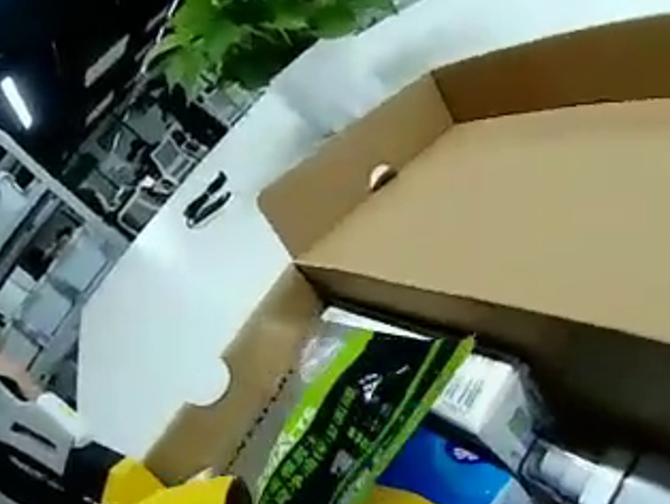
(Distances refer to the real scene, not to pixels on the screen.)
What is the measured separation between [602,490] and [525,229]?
0.091 meters

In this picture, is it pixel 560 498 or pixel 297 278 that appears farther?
pixel 297 278

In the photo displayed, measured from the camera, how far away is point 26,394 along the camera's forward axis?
17.2cm

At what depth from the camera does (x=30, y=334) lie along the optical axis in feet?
6.192

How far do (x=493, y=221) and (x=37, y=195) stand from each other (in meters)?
2.249

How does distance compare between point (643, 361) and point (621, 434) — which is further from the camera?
point (621, 434)

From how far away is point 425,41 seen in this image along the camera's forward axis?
70.6cm

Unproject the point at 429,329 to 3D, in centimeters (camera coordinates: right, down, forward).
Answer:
(3.7, 3.0, 17.0)

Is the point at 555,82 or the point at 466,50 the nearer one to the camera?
the point at 555,82

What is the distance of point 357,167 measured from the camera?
255 millimetres

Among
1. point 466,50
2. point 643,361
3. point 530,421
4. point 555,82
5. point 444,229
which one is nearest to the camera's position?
point 643,361

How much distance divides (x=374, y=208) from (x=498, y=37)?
0.416m

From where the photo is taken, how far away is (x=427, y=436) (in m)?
0.149

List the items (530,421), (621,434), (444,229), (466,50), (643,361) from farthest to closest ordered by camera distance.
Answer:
(466,50)
(444,229)
(530,421)
(621,434)
(643,361)

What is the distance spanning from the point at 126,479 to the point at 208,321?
13.94 inches

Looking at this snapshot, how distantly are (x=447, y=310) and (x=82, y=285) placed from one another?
90.12 inches

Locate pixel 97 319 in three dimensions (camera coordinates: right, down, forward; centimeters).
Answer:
(-63.5, 17.8, 107.6)

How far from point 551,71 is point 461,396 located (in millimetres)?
178

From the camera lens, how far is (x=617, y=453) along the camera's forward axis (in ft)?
0.378

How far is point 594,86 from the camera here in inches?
7.65

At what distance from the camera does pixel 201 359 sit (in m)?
0.451

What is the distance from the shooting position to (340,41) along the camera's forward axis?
1.939ft

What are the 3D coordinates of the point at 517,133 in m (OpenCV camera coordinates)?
(0.098, -0.063, 0.221)
